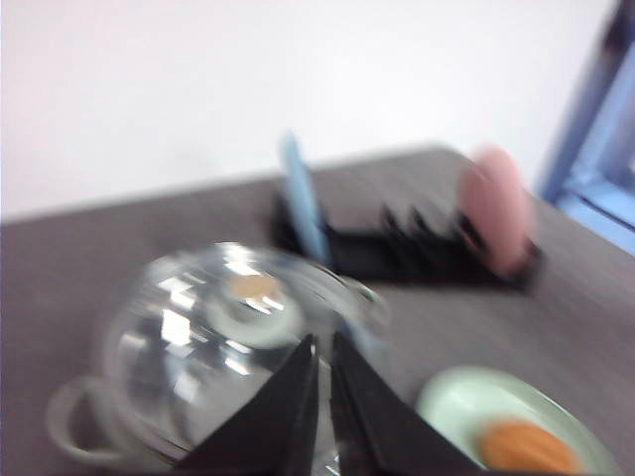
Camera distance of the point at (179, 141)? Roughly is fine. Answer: 31 inches
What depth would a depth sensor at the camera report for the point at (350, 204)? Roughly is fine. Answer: 34 inches
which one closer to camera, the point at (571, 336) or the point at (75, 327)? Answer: The point at (75, 327)
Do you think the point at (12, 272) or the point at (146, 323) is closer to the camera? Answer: The point at (146, 323)
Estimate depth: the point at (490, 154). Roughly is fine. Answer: 26 inches
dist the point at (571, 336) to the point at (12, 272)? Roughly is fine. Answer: 31 inches
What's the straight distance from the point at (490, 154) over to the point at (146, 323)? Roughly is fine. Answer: 20 inches
